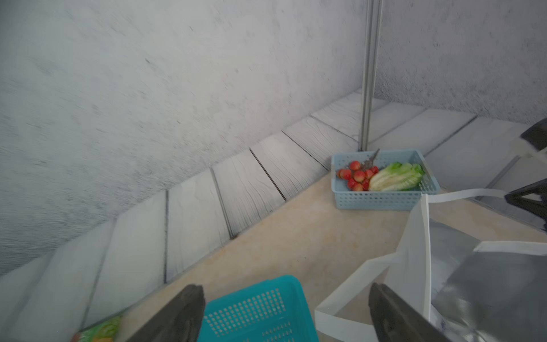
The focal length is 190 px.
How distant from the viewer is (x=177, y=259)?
0.544 meters

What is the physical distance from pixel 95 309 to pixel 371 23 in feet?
3.545

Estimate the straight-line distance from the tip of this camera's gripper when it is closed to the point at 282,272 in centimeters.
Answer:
46.1

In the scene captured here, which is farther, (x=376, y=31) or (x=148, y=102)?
(x=376, y=31)

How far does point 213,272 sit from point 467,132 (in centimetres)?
84.7

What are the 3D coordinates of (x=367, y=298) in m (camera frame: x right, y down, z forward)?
(0.205, 0.255, 0.438)

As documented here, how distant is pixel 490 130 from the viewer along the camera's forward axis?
1.749 ft

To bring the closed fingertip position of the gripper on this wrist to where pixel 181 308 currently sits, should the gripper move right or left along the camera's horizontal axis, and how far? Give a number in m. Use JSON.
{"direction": "left", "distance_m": 0.038}

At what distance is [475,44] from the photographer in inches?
19.97

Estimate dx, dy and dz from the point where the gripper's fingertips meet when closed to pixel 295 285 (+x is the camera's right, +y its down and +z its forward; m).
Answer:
(0.034, 0.151, 0.291)

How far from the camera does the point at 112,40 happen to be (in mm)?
360

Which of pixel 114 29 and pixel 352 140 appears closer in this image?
pixel 114 29

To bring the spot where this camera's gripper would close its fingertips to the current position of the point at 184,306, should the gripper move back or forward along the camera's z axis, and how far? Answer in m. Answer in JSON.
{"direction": "back", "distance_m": 0.020}

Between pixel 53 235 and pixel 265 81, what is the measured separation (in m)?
0.629

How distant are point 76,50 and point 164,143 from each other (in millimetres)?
206

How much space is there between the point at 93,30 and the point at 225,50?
0.251 meters

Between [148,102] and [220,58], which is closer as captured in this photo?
[148,102]

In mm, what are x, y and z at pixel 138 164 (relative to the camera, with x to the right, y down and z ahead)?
(-344, -33, 465)

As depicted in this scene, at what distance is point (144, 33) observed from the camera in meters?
0.386

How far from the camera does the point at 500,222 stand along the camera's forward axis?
1.651 feet

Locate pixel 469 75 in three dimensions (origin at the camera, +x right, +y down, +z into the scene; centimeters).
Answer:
(53.2, -27.3, 53.3)

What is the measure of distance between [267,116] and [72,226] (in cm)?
56.4

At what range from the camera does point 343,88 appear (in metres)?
0.802

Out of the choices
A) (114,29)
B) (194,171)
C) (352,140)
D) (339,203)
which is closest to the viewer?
(114,29)

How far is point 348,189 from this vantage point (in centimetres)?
68.7

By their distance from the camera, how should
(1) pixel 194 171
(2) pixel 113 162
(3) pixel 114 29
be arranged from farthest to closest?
1. (1) pixel 194 171
2. (2) pixel 113 162
3. (3) pixel 114 29

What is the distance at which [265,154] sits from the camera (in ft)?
2.108
